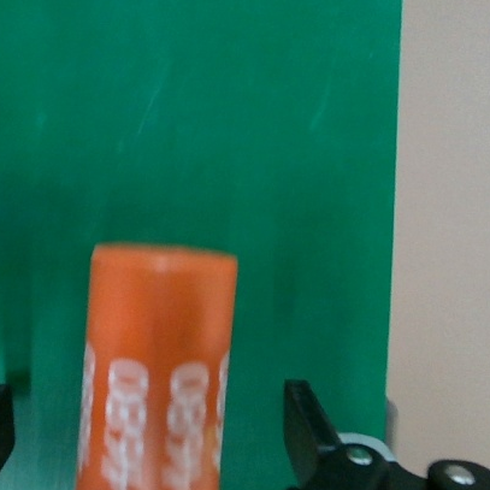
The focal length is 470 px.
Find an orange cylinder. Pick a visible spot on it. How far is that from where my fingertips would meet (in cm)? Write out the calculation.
Where the fingertips would meet: at (151, 393), depth ≈ 16.4 cm
Orange cylinder: at (161, 301), depth ≈ 12.4 cm
Forward = object depth − fingertip depth = 12.4 − 16.4 = -4.0 cm
Right of the fingertips ≈ 0.5 cm
Down from the fingertips ≈ -4.0 cm
Total distance = √(forward² + right² + down²) = √((-4.0)² + 0.5² + (-4.0)²) = 5.7 cm
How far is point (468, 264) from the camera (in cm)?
26.4
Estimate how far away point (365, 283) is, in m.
0.174
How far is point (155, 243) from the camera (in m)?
0.163
